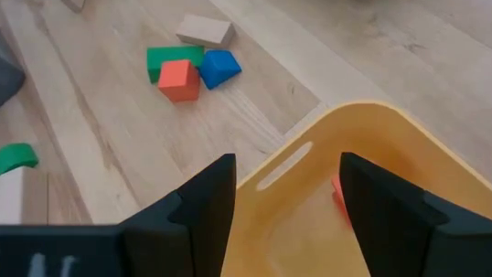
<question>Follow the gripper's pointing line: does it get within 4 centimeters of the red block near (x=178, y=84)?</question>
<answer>no</answer>
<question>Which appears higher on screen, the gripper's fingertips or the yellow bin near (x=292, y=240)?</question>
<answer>The gripper's fingertips are higher in the picture.</answer>
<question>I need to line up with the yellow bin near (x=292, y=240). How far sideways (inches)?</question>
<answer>Probably 0.6 inches to the right.</answer>
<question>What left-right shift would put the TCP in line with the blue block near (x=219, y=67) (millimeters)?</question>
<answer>I'd say 50 millimeters to the left.</answer>
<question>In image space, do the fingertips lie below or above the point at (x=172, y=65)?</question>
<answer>In the 2D image, the fingertips are below the point at (x=172, y=65).</answer>
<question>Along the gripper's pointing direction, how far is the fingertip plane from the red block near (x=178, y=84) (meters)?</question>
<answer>Approx. 0.175 meters.</answer>
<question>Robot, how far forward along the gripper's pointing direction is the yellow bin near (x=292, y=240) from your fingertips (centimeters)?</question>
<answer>About 8.3 centimeters.</answer>
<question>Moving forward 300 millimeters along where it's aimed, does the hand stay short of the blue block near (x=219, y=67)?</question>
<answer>no</answer>
